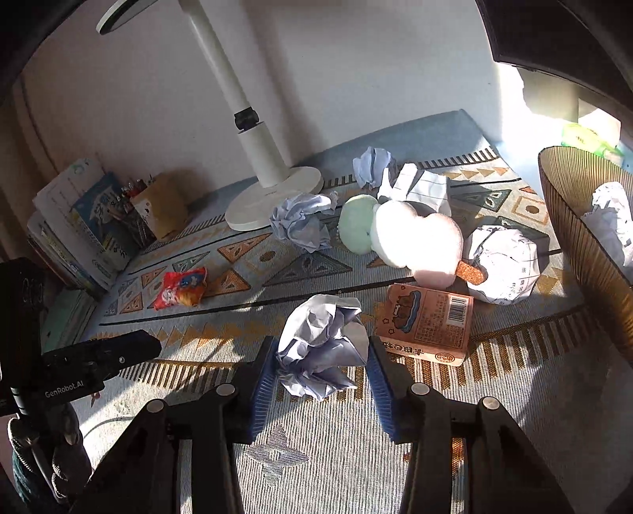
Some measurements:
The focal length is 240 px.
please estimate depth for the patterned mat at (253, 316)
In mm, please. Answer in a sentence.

The estimated depth of the patterned mat at (253, 316) from the camera is 203 millimetres.

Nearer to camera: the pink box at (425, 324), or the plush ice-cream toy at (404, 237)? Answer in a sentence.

The pink box at (425, 324) and the plush ice-cream toy at (404, 237) differ in depth, and the closer of them is the pink box.

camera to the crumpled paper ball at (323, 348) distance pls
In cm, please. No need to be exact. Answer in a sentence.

From the lens, the crumpled paper ball at (323, 348) is about 10 centimetres away.

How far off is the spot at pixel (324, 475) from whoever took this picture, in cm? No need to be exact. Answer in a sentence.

Relative to the camera, the spot at pixel (324, 475) sits at a depth of 10 centimetres.

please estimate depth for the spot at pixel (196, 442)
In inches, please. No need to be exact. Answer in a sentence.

The distance between the lens and the spot at pixel (196, 442) is 2 inches.

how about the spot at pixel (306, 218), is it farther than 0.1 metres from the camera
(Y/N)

Y

